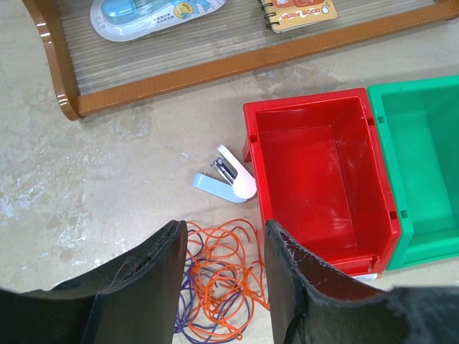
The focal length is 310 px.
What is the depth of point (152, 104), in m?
0.359
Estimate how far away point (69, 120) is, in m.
0.328
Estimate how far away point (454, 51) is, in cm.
39.4
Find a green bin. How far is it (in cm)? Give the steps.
Location: (458, 201)
Edges: (436, 79), (457, 255)
Apparent size = sqrt((457 - 436)^2 + (255 - 79)^2) = 177 px
Real size: about 18.2 cm
Distance from the camera = focal length * real size / apparent size = 310 * 18.2 / 177 = 31.9 cm
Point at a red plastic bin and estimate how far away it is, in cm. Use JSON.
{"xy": [313, 150], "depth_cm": 35.9}
